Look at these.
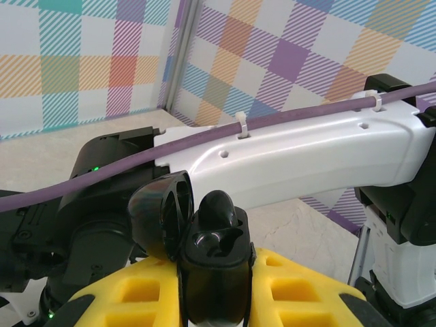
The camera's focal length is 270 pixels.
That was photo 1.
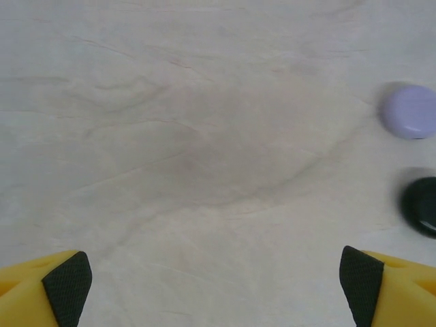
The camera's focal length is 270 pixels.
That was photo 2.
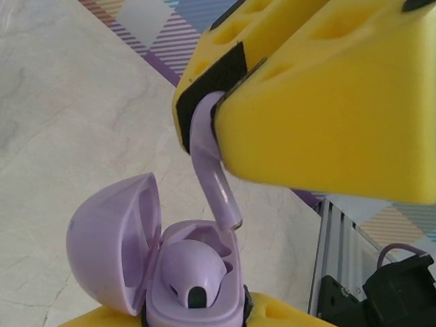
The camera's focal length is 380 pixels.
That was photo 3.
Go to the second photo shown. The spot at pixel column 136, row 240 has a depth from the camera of 21.7 cm.
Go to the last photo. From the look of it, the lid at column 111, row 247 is 6.6 cm from the camera.
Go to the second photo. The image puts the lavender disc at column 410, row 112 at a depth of 22.7 cm.
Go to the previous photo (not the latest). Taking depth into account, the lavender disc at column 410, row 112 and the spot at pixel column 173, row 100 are 20.8 cm apart.
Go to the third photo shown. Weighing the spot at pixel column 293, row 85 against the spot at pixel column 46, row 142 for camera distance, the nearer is the spot at pixel column 293, row 85.
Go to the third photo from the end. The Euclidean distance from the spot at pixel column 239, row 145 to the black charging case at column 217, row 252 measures 9.5 cm.
